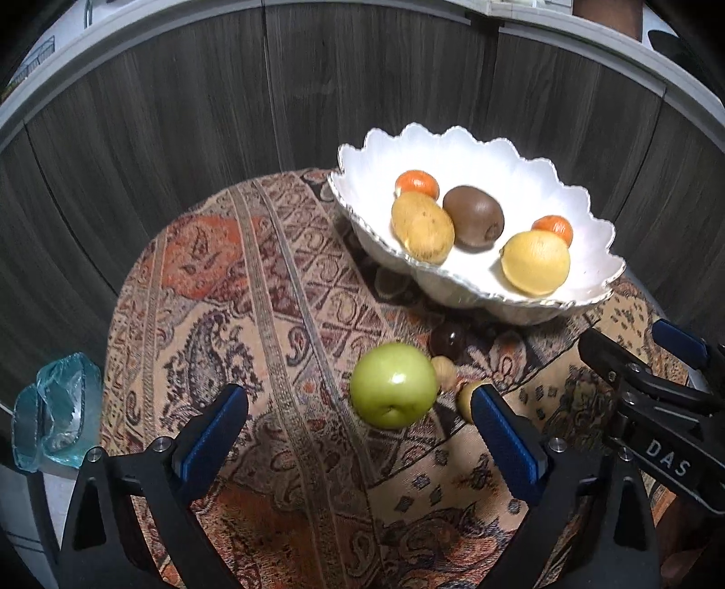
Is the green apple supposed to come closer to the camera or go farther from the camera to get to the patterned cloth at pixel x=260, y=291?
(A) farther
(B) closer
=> (A)
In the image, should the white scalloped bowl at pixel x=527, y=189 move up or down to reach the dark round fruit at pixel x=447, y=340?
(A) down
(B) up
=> (A)
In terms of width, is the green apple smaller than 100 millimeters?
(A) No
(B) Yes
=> (B)
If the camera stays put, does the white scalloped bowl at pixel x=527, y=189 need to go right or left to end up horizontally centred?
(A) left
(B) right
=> (A)
